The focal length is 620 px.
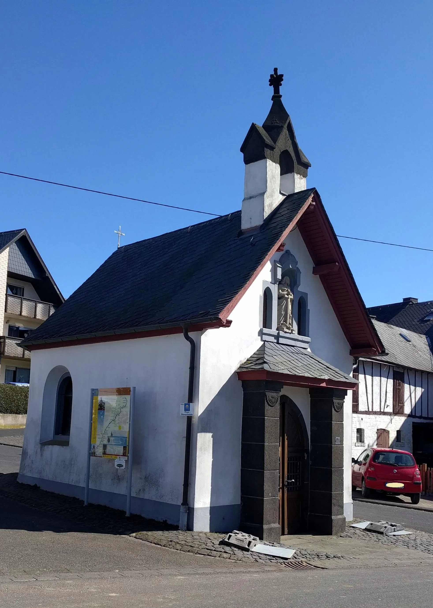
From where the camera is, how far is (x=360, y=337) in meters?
14.9

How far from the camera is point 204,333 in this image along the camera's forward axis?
1123 cm

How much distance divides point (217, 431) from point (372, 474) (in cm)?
986

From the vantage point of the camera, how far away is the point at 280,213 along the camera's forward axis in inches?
529

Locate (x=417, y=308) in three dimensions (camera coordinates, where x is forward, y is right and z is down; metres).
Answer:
(43.88, 14.36, 0.35)

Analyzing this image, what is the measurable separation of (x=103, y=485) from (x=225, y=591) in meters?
6.17

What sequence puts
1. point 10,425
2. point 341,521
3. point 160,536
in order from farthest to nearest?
point 10,425 > point 341,521 > point 160,536

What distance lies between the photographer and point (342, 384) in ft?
41.5

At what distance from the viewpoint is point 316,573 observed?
8961 millimetres

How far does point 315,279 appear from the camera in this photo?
1429 cm

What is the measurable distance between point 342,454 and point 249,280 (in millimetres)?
4200

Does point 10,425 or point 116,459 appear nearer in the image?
point 116,459

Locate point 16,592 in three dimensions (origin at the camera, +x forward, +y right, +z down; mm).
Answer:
(6664, -2166, 3121)

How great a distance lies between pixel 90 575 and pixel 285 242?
796 centimetres

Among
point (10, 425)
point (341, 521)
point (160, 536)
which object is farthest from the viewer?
point (10, 425)

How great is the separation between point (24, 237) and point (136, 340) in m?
28.2

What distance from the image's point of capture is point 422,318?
139ft

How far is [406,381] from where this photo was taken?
103ft

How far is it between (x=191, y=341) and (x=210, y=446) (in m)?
1.93

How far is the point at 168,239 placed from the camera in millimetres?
16984

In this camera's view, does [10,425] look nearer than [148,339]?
No

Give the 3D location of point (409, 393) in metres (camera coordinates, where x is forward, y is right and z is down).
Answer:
(31.39, 9.83, 4.56)
